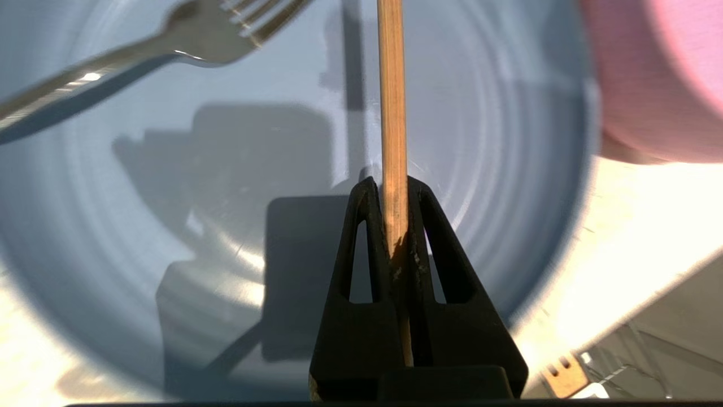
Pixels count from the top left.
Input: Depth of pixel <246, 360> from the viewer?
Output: 5.4 in
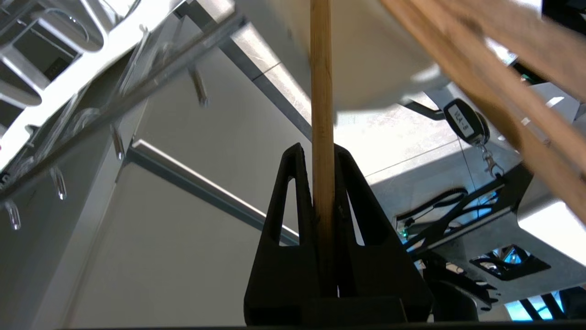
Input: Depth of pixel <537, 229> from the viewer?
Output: 10.4 in
